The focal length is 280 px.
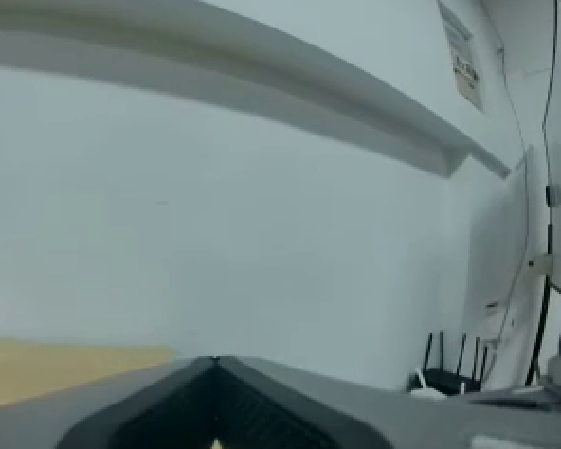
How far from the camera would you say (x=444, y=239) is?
1.28m

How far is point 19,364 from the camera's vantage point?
1.047 feet

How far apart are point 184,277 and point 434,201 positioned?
109.2 centimetres

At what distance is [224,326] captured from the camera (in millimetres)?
656

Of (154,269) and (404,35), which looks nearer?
(154,269)

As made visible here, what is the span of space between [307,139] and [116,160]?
0.52 metres

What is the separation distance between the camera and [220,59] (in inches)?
25.42

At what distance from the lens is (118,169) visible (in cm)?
51.1

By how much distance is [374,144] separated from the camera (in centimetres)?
97.9

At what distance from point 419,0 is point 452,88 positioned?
1.293ft

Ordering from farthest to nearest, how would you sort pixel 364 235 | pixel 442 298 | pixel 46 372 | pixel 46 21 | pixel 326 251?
pixel 442 298 → pixel 364 235 → pixel 326 251 → pixel 46 21 → pixel 46 372

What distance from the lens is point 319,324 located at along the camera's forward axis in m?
0.83

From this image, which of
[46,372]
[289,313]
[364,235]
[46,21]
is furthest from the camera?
[364,235]

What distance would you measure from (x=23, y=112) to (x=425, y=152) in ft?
4.49

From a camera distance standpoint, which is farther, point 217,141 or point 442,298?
point 442,298

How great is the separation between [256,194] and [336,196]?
0.27 metres

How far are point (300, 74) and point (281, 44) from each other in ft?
0.50

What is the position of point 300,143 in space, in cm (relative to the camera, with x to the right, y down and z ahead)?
(6.0, -22.4, 78.7)

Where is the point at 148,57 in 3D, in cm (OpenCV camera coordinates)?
(-28.2, -38.4, 53.9)

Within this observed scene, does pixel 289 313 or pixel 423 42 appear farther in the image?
pixel 423 42

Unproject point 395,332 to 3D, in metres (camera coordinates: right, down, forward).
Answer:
(0.440, 0.401, 1.065)

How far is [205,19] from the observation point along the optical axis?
0.52m

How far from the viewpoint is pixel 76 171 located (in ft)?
1.51
